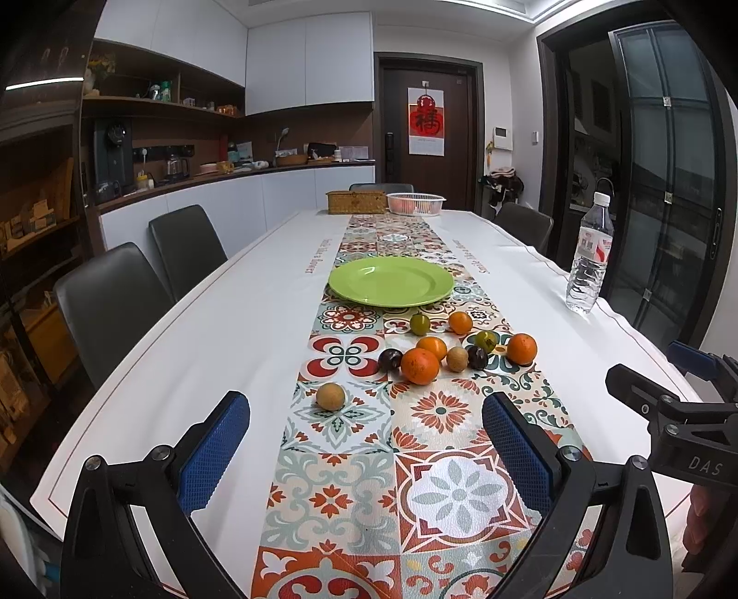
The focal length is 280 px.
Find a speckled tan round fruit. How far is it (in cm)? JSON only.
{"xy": [331, 396], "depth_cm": 25.6}
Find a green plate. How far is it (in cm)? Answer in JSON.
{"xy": [388, 281], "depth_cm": 52.0}
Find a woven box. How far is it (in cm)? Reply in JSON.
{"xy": [342, 202], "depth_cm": 117.3}
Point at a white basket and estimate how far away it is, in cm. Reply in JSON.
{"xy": [406, 204], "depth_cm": 114.6}
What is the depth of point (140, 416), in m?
0.233
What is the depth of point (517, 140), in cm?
187.7
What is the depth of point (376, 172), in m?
2.033
